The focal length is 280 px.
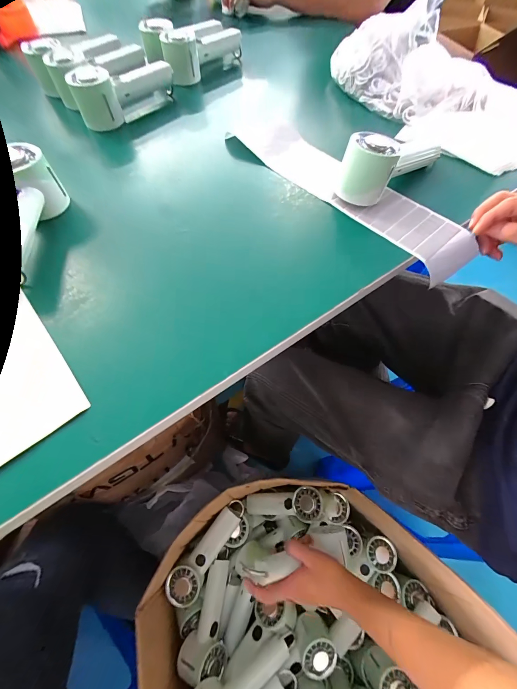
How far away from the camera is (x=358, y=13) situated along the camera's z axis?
30.85 inches

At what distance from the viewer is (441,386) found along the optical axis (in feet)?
1.48

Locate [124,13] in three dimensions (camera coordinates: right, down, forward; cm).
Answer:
(-36.4, -89.7, 75.2)

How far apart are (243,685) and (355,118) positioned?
0.98 m

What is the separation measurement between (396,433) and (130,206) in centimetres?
54.4

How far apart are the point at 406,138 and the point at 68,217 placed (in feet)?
1.81

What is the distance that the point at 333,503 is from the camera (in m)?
0.58

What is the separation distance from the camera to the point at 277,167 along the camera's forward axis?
0.44m

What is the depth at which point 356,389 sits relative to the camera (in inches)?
17.16

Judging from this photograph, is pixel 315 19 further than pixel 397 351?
Yes

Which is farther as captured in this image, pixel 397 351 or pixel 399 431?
pixel 397 351

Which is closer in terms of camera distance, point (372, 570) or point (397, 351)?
point (397, 351)

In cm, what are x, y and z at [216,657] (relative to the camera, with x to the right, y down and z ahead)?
(-7.3, 53.8, 47.8)

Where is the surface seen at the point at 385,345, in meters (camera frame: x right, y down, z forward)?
(0.216, 0.001, 0.472)

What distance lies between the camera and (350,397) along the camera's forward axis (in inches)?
16.69

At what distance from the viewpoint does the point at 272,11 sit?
680 millimetres

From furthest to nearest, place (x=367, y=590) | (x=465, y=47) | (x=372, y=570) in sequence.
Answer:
(x=465, y=47)
(x=372, y=570)
(x=367, y=590)

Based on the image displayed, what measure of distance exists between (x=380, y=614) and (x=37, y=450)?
432 mm

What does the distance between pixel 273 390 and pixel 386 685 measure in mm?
560

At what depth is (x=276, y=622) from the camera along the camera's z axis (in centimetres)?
50.7

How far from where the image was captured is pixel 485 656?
287 millimetres

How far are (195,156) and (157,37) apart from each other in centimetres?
24.5

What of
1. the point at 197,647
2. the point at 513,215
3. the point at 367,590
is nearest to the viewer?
the point at 513,215
